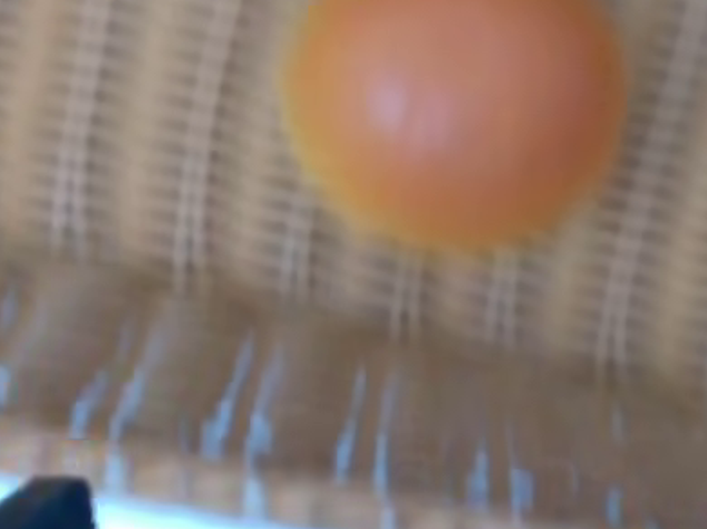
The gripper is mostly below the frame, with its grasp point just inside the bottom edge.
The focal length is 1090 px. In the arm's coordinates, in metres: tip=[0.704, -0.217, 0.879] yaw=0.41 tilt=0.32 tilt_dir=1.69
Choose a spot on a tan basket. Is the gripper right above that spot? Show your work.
Tan basket: at (702, 399)
Spot straight below the gripper: (449, 342)
Gap right in the picture ≈ 0.056 m
Gap up in the picture ≈ -0.014 m
Picture right, in the arm's axes = (cos(yaw), sin(yaw)) = (cos(0.41), sin(0.41)) = (0.917, 0.399)
Picture up, in the arm's axes = (-sin(yaw), cos(yaw)) = (-0.399, 0.917)
Move = gap right × picture right + gap up × picture up = 0.056 × (0.917, 0.399) + (-0.014) × (-0.399, 0.917) = (0.057, 0.010) m
Goal = tip + move = (0.704, -0.217) + (0.057, 0.010) = (0.761, -0.207) m
Distance to move = √(0.057² + 0.010²) = 0.058 m
Lined up (within 0.02 m)? 0.058 ≥ 0.02, so no
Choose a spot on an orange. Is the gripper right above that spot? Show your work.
Orange: at (455, 96)
Spot straight below the gripper: (449, 342)
Gap right in the picture ≈ -0.001 m
Gap up in the picture ≈ 0.051 m
Picture right, in the arm's axes = (cos(yaw), sin(yaw)) = (cos(0.41), sin(0.41)) = (0.917, 0.399)
Picture up, in the arm's axes = (-sin(yaw), cos(yaw)) = (-0.399, 0.917)
Move = gap right × picture right + gap up × picture up = -0.001 × (0.917, 0.399) + 0.051 × (-0.399, 0.917) = (-0.021, 0.046) m
Goal = tip + move = (0.704, -0.217) + (-0.021, 0.046) = (0.683, -0.171) m
Distance to move = √((-0.021)² + 0.046²) = 0.051 m
Lined up (within 0.02 m)? 0.051 ≥ 0.02, so no
